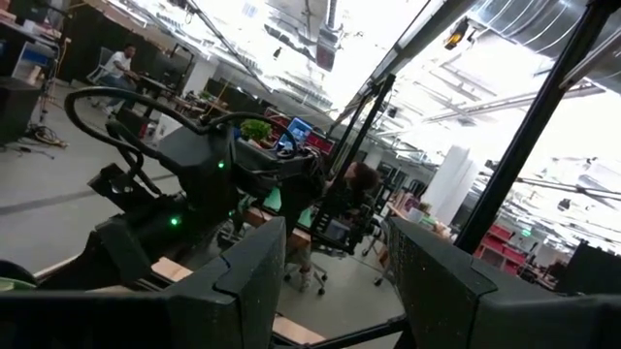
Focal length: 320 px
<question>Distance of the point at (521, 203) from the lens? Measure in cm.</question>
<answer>Around 512.3 centimetres.</answer>
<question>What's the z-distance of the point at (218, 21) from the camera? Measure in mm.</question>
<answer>Looks like 5724 millimetres.</answer>
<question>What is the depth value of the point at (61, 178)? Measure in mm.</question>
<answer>2963 millimetres.</answer>
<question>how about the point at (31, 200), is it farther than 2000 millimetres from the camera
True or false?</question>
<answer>true</answer>
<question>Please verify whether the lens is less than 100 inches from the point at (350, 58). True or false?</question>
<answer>false</answer>
